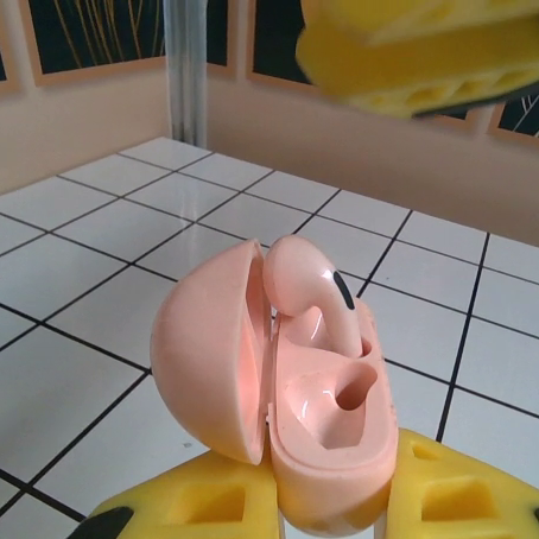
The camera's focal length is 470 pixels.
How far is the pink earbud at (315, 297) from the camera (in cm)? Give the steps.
Physical span: about 2.4 cm
Edge pixels: (269, 252), (361, 343)
Span in the image = sqrt((361 - 269)^2 + (343 - 252)^2) = 129 px
Depth = focal length * physical span / span in the image = 470 * 2.4 / 129 = 8.7 cm
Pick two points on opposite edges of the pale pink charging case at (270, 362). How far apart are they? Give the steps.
Physical span: about 4.4 cm
Edge pixels: (180, 281), (392, 471)
Span in the image = sqrt((392 - 180)^2 + (471 - 281)^2) = 285 px
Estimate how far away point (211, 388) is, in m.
0.063
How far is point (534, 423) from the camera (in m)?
0.336
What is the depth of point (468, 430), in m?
0.323
